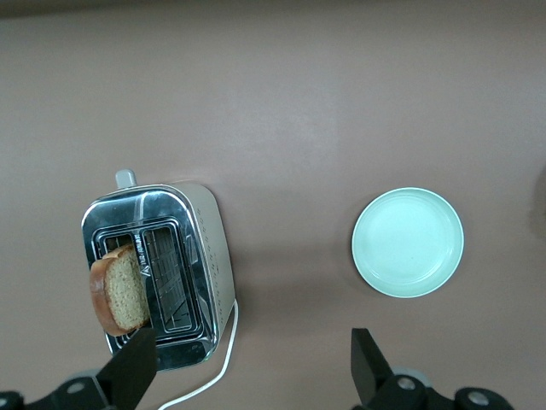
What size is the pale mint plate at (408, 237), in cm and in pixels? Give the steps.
True size: about 20.0 cm
Opposite edges: (354, 260), (461, 225)
Size in pixels = sqrt((461 - 354)^2 + (260 - 225)^2) = 113 px
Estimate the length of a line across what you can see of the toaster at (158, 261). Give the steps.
True size: about 24.6 cm
Opposite edges: (143, 185), (179, 366)
Size in pixels = sqrt((179 - 143)^2 + (366 - 185)^2) = 185 px
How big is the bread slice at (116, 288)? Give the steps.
True size: about 10.1 cm
Opposite edges: (108, 253), (127, 332)
Size in pixels = sqrt((127 - 108)^2 + (332 - 253)^2) = 81 px
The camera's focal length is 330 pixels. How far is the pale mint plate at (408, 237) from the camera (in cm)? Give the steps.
Depth = focal length * true size / size in pixels = 330 * 20.0 / 113 = 58.4 cm
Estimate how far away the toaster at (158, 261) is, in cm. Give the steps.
Depth = focal length * true size / size in pixels = 330 * 24.6 / 185 = 43.9 cm
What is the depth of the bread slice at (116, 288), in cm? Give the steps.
Depth = focal length * true size / size in pixels = 330 * 10.1 / 81 = 41.1 cm
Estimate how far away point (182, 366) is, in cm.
44.2
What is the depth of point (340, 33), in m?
0.572
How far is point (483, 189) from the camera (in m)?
0.595
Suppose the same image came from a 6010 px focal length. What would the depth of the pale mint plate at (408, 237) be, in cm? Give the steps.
Depth = focal length * true size / size in pixels = 6010 * 20.0 / 113 = 1063.7 cm
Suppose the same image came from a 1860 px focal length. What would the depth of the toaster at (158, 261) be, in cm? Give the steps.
Depth = focal length * true size / size in pixels = 1860 * 24.6 / 185 = 247.3 cm
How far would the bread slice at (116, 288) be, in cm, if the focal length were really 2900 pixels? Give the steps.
Depth = focal length * true size / size in pixels = 2900 * 10.1 / 81 = 361.6 cm
